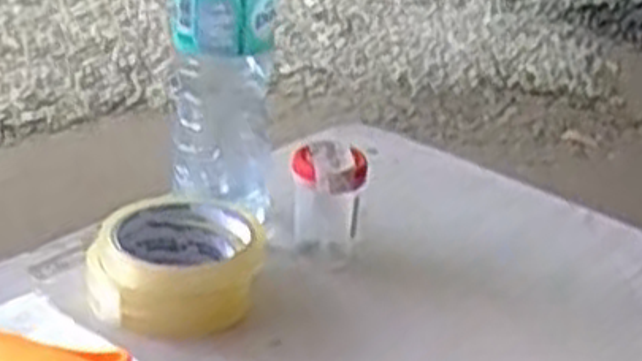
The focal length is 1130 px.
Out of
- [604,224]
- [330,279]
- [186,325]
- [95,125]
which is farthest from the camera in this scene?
[95,125]

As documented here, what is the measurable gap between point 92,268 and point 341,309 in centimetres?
14.3

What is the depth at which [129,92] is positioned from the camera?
271.4 cm

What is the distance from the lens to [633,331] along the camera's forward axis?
651mm

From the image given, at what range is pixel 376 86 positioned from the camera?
2.872 m

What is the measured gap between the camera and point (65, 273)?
645 millimetres

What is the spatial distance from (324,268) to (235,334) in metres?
0.091

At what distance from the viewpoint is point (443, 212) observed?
2.506ft

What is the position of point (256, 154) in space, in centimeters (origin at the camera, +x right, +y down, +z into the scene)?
(-4.2, -1.7, 71.9)

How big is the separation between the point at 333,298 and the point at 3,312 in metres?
0.186

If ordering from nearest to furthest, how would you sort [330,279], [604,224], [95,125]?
[330,279], [604,224], [95,125]

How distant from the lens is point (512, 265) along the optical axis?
71.5 centimetres

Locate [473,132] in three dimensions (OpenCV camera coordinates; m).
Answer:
(0.352, -0.112, 2.641)

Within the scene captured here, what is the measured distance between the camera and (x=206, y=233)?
0.662 meters

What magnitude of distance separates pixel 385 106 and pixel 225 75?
2.136 meters

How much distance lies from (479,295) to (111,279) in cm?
21.7

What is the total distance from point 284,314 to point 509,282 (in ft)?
0.495

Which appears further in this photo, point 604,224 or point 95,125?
point 95,125

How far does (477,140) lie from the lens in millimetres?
2629

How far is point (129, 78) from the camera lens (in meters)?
2.721

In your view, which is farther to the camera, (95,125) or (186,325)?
(95,125)

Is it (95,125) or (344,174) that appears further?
(95,125)

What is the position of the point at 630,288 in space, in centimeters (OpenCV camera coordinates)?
(18.9, 6.7, 69.8)
